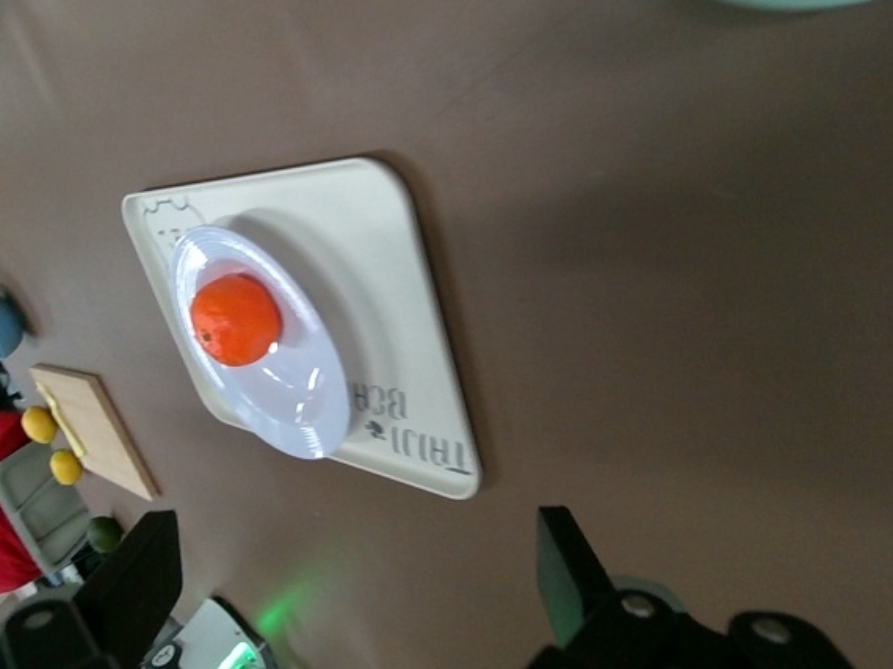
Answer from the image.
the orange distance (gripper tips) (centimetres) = 34.3
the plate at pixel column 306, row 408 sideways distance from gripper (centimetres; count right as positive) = -7.1
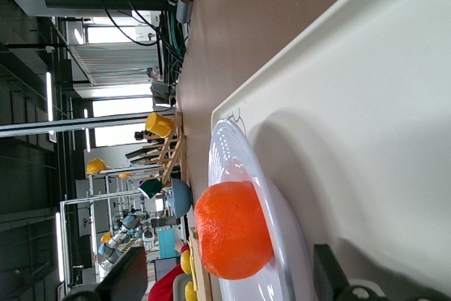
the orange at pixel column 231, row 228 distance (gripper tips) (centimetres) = 5.6
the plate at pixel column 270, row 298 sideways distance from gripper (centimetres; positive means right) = 2.8
